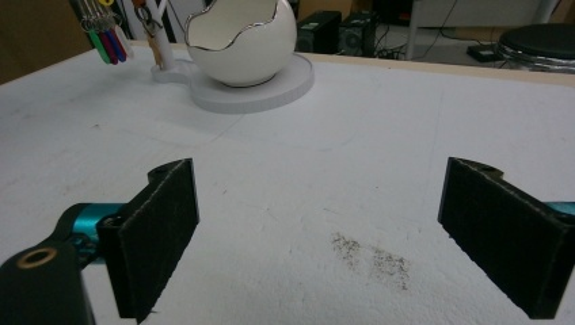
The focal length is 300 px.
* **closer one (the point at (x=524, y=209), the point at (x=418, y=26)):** point at (x=524, y=209)
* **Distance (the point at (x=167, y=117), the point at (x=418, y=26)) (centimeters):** 171.0
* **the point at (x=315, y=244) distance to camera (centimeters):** 19.7
